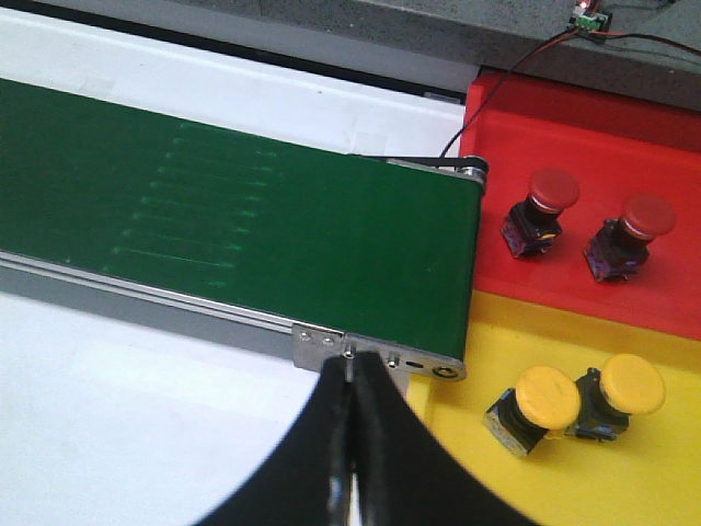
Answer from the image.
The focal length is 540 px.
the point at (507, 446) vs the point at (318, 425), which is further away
The point at (507, 446) sits farther back.
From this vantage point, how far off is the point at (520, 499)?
It's 358 mm away.
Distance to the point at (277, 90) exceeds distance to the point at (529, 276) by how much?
It's 106 mm farther away.
